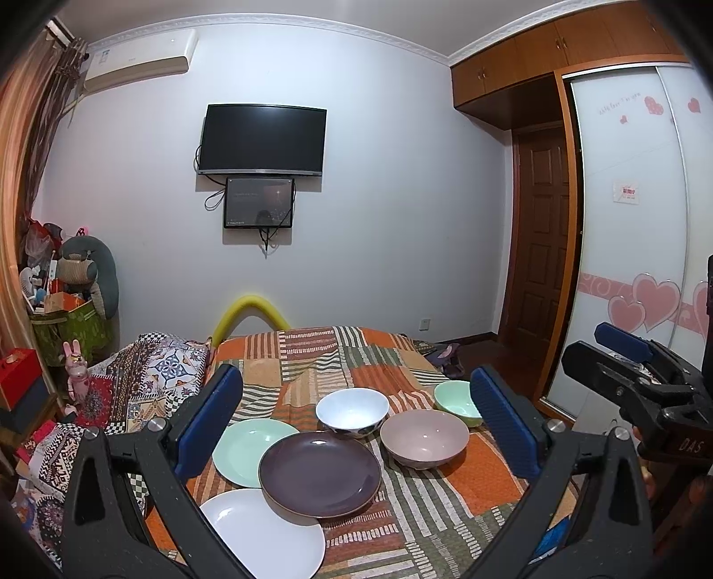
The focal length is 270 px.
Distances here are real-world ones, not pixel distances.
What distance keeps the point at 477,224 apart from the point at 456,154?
612 millimetres

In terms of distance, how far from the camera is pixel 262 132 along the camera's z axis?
1.304m

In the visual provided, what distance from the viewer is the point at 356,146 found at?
5.234ft

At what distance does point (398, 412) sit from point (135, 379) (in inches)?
30.49

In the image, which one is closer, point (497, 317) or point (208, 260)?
point (208, 260)

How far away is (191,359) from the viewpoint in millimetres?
737

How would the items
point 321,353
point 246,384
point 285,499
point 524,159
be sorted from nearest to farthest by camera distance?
1. point 285,499
2. point 246,384
3. point 321,353
4. point 524,159

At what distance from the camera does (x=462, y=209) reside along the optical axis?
201.1 centimetres

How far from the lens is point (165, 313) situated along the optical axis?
53.56 inches

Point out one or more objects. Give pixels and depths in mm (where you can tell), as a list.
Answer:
- wall TV (263,138): 1314 mm
- patchwork quilt (401,525)

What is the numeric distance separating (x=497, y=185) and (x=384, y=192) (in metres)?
1.179

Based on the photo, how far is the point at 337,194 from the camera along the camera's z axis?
1.625 m

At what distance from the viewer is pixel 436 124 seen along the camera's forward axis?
177.3cm

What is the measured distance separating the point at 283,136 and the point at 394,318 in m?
1.433

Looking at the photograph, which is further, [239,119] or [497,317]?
[497,317]

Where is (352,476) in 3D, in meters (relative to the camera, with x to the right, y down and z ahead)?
(-0.009, 0.301, 0.362)

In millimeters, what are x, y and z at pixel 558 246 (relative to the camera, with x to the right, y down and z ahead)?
(1561, -320, 1699)

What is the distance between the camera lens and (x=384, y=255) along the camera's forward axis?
183.2 centimetres
